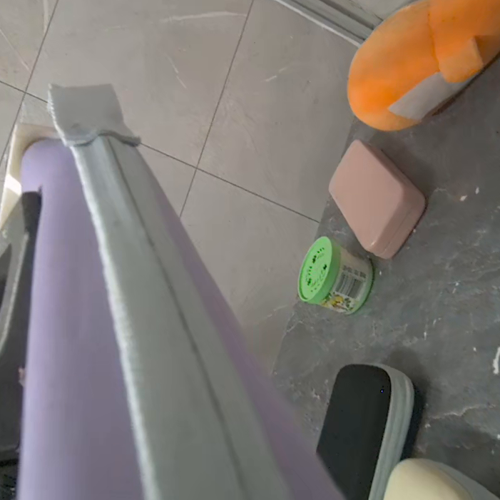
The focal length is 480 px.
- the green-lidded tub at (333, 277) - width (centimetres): 7.7
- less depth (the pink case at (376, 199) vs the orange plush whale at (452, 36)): orange plush whale
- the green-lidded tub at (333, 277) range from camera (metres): 0.477
